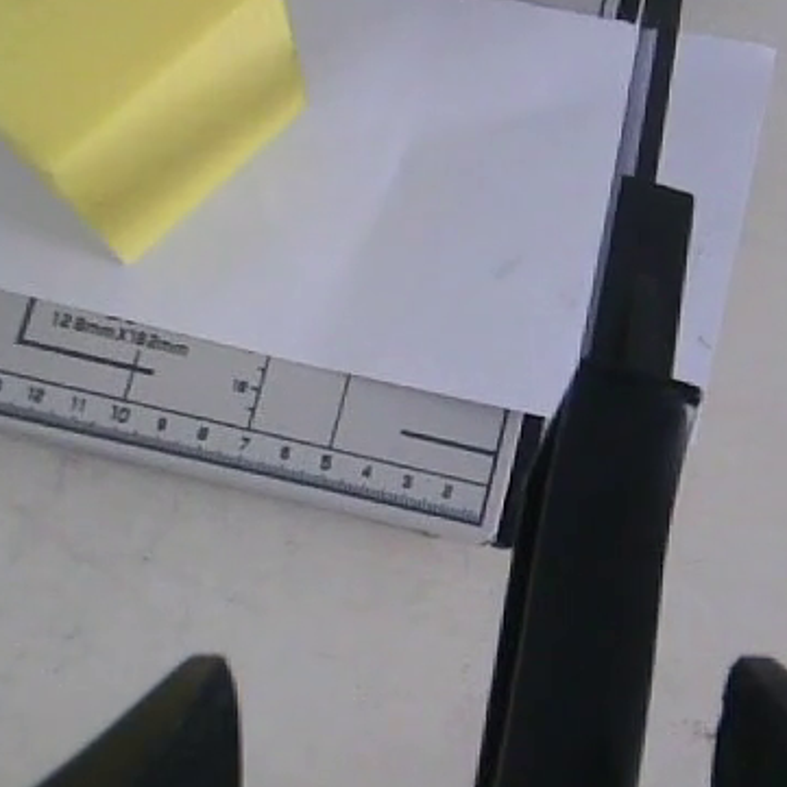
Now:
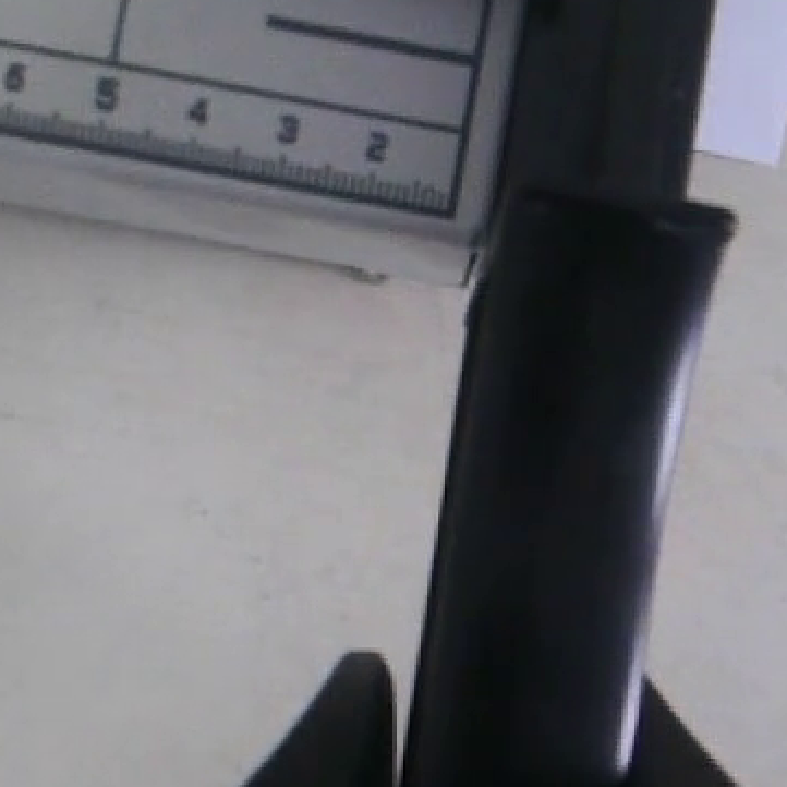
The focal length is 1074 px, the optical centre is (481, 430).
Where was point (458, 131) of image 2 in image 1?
[486, 486]
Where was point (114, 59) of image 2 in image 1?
[330, 447]
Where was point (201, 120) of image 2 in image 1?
[368, 476]
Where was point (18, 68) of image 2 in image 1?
[287, 449]
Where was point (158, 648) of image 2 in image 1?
[304, 733]
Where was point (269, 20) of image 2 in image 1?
[401, 432]
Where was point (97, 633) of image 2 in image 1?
[272, 723]
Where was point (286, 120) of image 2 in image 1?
[406, 477]
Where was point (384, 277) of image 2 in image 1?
[438, 536]
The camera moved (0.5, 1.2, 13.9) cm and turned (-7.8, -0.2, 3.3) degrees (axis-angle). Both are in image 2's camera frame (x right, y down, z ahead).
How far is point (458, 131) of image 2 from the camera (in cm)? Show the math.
In image 1: (486, 486)
Lens distortion: small
Without the rotation = (486, 486) rotated by (7.8, 0.2, -3.3) degrees = (489, 339)
Parallax in y = 339 - 131 = 208 px
Pixels from centre = 339 - 430 = -91 px
Depth = (focal length * move down - pixels from centre * move ahead) / parallax = (1074 * 1.2 - (-91) * 13.9) / 208 = (1288.8 - (-1264.9)) / 208 = 2553.7 / 208 = 12.3 cm
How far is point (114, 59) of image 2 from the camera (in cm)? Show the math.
In image 1: (330, 447)
Lens distortion: small
Without the rotation = (330, 447) rotated by (7.8, 0.2, -3.3) degrees = (330, 309)
Parallax in y = 309 - 59 = 250 px
Pixels from centre = 309 - 430 = -121 px
Depth = (focal length * move down - pixels from centre * move ahead) / parallax = (1074 * 1.2 - (-121) * 13.9) / 250 = (1288.8 - (-1681.9)) / 250 = 2970.7 / 250 = 11.9 cm
